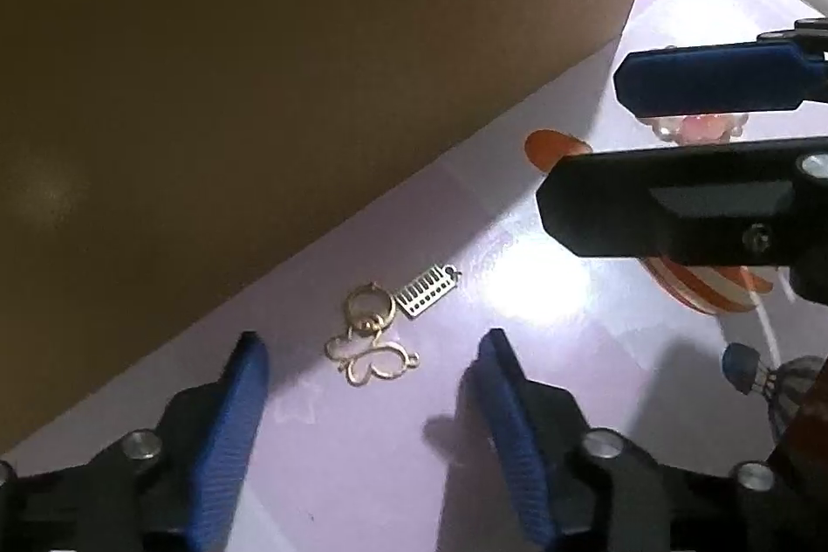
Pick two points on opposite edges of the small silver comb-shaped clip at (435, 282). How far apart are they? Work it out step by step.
True span ~ 1.9 cm
Opposite edges: (399, 308), (456, 269)
Span in pixels = sqrt((456 - 399)**2 + (308 - 269)**2) = 69 px
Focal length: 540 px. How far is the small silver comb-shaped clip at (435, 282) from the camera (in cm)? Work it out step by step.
Distance = focal length * true span / span in pixels = 540 * 1.9 / 69 = 14.9 cm
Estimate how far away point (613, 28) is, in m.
0.190
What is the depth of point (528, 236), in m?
0.148
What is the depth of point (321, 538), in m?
0.104
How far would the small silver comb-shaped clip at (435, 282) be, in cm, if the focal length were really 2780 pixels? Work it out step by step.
Distance = focal length * true span / span in pixels = 2780 * 1.9 / 69 = 76.6 cm
